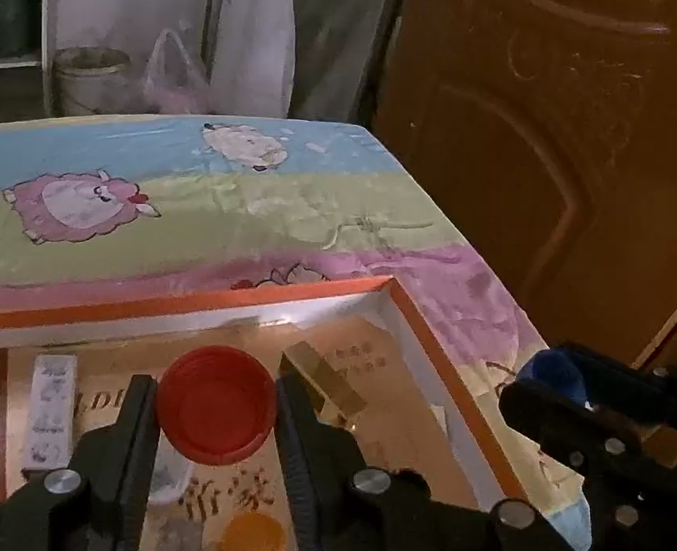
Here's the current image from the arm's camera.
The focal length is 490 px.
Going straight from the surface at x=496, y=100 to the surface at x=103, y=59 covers 1515mm.
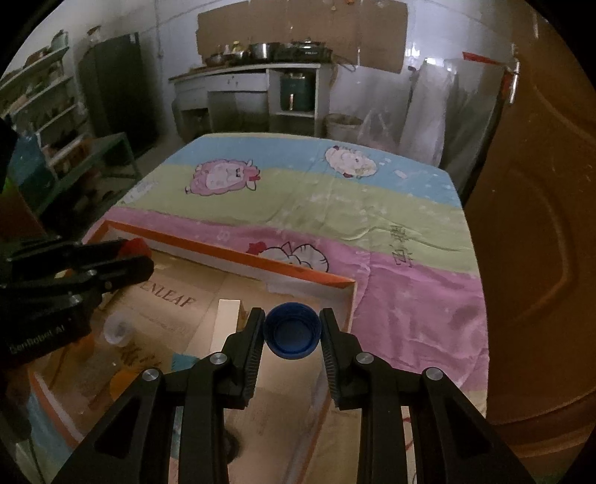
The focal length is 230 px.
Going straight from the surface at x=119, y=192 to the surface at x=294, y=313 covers 1791mm.
